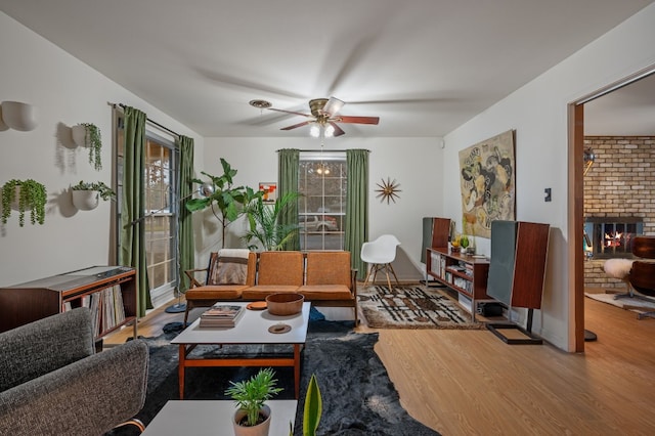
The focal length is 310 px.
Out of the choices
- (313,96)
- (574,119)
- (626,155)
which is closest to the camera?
(574,119)

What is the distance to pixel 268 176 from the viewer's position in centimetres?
568

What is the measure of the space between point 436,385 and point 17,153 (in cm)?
357

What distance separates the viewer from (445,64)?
2904 millimetres

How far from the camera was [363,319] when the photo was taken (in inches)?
145

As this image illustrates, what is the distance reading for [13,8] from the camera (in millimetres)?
2115

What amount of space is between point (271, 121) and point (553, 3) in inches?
138

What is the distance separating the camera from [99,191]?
2.93 metres

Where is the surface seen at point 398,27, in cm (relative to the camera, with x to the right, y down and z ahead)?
(53, -144, 232)

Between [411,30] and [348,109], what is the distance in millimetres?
1837

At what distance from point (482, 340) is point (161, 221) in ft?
14.5

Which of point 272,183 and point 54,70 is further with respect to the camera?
point 272,183

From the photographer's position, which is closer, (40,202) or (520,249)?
(40,202)

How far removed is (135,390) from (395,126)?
473cm

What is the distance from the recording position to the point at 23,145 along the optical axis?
2.33 meters

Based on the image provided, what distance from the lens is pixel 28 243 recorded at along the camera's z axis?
237cm

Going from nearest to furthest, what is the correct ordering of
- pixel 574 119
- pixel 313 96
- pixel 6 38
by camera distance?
1. pixel 6 38
2. pixel 574 119
3. pixel 313 96

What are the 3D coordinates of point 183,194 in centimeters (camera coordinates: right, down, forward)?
(-223, -36, 478)

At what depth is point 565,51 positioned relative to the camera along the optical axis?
2.67 metres

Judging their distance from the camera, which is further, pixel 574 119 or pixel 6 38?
pixel 574 119

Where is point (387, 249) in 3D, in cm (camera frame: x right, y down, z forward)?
(104, 54, 533)

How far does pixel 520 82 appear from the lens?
3.31 metres

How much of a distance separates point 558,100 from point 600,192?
332 cm
